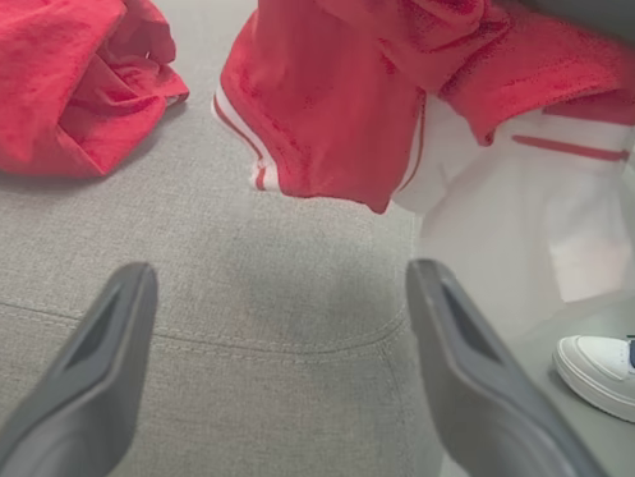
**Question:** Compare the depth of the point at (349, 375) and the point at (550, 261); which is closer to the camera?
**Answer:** the point at (550, 261)

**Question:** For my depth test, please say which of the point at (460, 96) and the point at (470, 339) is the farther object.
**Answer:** the point at (460, 96)

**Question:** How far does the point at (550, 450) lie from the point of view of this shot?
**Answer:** approx. 2.6 inches

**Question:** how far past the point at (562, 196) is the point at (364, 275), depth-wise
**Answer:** approx. 5.9 inches

